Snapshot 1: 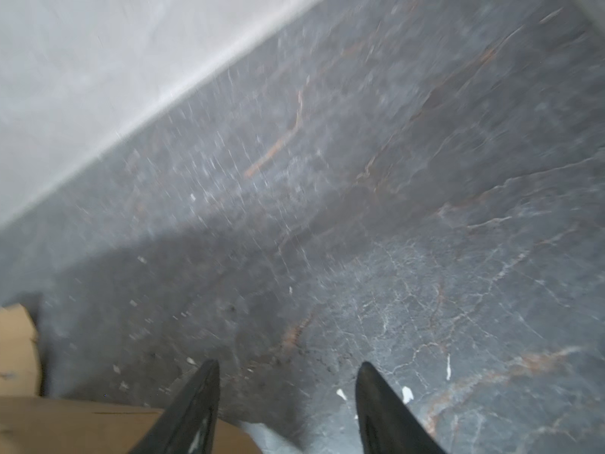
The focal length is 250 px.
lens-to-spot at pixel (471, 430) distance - 16.6 cm
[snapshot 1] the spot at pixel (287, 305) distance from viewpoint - 23.3 cm
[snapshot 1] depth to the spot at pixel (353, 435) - 19.0 cm
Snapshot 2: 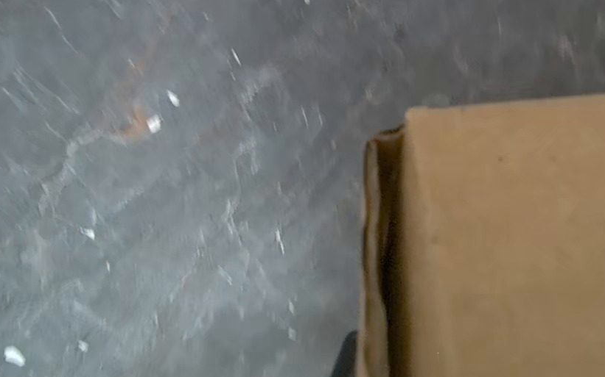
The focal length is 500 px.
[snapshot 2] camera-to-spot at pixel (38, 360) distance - 28.6 cm
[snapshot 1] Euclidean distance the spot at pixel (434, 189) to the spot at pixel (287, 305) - 15.3 cm
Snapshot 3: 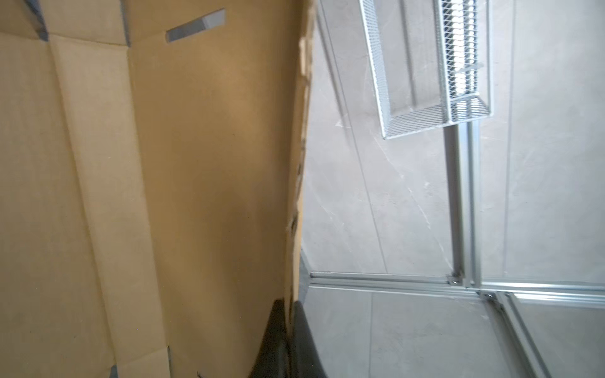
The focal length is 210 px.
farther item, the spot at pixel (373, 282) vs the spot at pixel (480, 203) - The spot at pixel (373, 282)
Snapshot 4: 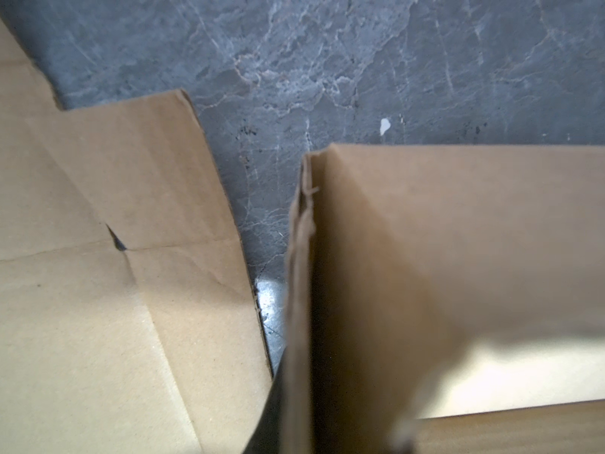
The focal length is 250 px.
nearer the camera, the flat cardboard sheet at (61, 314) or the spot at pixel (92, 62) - The spot at pixel (92, 62)
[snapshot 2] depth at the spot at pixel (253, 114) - 22.8 cm
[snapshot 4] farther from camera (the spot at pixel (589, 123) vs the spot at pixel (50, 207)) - The spot at pixel (589, 123)
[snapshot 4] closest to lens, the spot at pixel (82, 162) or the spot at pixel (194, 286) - The spot at pixel (82, 162)
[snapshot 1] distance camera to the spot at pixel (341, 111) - 25.4 cm
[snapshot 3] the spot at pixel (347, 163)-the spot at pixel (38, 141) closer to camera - The spot at pixel (38, 141)
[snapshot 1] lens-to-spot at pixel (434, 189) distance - 20.5 cm
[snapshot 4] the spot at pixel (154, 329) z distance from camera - 11.3 cm
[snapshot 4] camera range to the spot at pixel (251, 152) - 9.8 cm
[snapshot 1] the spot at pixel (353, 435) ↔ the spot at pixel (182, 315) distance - 20.2 cm
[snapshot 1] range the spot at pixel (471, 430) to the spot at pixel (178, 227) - 32.4 cm
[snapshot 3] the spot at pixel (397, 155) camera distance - 44.6 cm
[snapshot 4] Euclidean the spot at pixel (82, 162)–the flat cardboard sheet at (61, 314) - 6.4 cm
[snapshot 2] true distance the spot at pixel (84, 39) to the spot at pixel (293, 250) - 12.8 cm
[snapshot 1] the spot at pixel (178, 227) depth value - 31.2 cm
